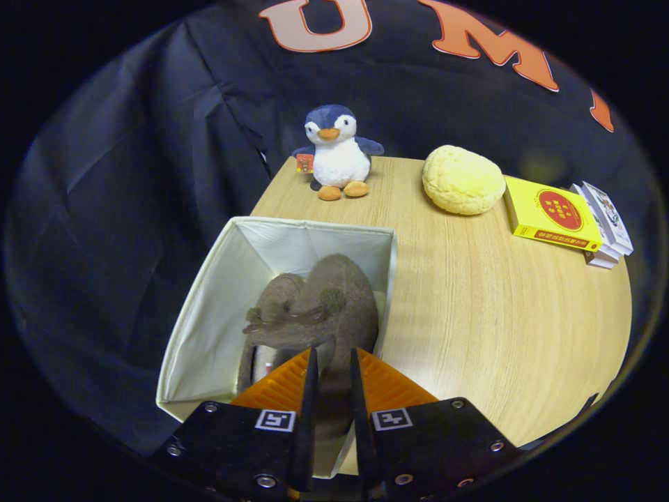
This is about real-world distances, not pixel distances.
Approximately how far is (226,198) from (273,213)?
0.455 metres

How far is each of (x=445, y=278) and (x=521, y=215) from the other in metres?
0.240

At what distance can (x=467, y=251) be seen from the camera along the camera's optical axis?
0.373m

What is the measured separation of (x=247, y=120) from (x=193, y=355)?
2.808 ft

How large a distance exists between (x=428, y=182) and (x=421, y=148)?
0.274 m

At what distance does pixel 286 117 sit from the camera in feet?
2.190

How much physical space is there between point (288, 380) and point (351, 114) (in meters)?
0.480

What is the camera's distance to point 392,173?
0.530 m

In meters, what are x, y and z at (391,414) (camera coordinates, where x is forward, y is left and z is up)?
(0.062, -0.022, -0.070)

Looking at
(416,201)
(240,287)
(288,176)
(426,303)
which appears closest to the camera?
(240,287)

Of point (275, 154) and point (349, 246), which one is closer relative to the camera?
point (349, 246)

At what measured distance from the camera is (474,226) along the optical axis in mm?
401

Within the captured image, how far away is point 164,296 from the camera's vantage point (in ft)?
1.929

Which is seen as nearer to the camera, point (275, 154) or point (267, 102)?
point (267, 102)

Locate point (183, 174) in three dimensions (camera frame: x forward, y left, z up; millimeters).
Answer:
(644, 534, 318)

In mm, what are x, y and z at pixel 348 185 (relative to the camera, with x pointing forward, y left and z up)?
(469, -30, 159)

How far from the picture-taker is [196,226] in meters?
0.760

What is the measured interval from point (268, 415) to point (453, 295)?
347mm

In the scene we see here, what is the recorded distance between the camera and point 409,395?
3.12 inches

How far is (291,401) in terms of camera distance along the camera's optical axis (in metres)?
0.078

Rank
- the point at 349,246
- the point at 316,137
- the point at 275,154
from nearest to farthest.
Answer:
the point at 349,246 < the point at 316,137 < the point at 275,154

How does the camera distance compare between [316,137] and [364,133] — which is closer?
[316,137]

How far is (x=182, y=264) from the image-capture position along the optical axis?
67.6 cm
